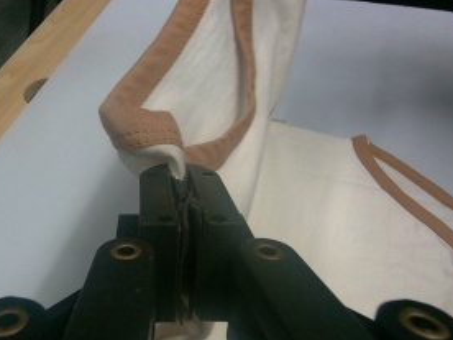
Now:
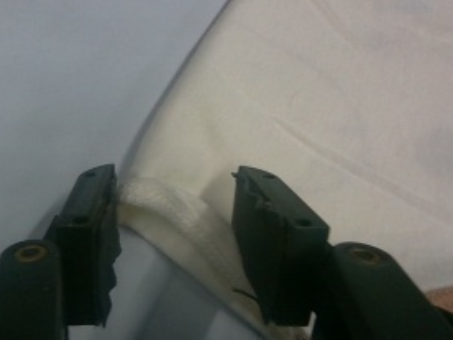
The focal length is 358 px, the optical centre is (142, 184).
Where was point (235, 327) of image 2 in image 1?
out of view
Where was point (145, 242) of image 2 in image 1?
out of view
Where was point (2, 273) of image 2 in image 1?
on the gripper
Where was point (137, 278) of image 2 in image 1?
out of view
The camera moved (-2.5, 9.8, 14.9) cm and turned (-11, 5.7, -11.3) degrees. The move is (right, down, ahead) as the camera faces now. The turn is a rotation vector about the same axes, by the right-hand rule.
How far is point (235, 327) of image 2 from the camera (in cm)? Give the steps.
Match in image 1: out of view, so can't triangulate
Depth by eye ≈ 10.0 cm
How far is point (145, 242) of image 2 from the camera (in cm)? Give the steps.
Match in image 1: out of view, so can't triangulate
Depth by eye ≈ 9.8 cm
